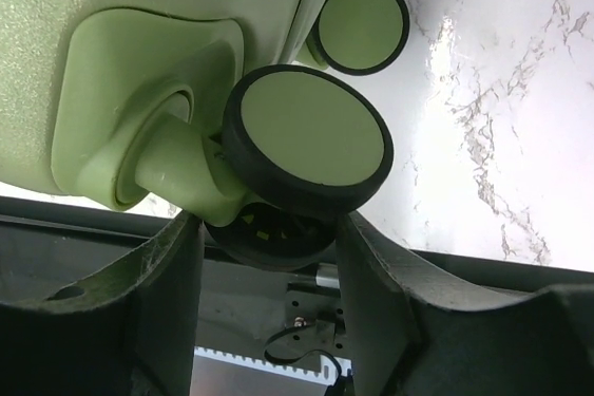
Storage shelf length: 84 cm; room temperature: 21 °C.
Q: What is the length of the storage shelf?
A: The storage shelf is 84 cm long.
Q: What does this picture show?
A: It shows your dark gripper fingers at a green wheel with a black rim, attached to a green object on a white marble-patterned surface.
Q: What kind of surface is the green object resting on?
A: A white marble-patterned surface.
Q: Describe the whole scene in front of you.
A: A green object, which looks like a suitcase, lies on a white marble-patterned surface, with its green wheels with black rims facing the camera. Two dark gripper fingers reach in from the bottom of the view, close around one of the wheels. Below the surface's edge there is a dark gap with a metal bracket, a cable and a white toothed strip.
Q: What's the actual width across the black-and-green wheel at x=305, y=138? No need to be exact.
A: 5 cm
